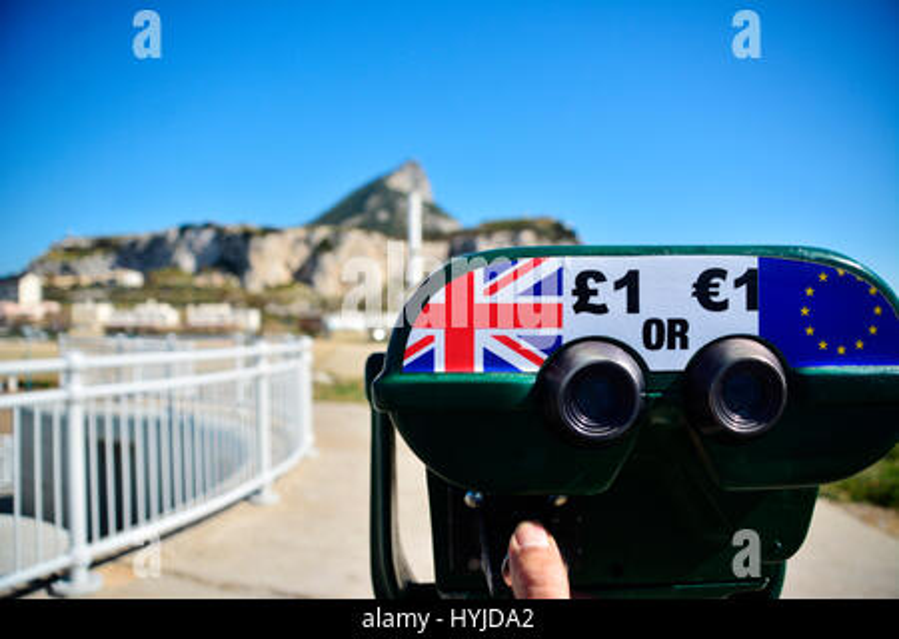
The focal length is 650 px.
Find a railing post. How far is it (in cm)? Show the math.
Location: (76, 488)
Endpoints: (74, 352), (78, 594)
Apparent size = sqrt((78 - 74)^2 + (594 - 352)^2) = 242 px
Real size ≈ 110.0 cm
Depth = focal length * real size / apparent size = 650 * 110.0 / 242 = 295.5 cm
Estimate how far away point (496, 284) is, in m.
1.048
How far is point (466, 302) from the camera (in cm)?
104.8
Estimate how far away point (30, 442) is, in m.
3.098
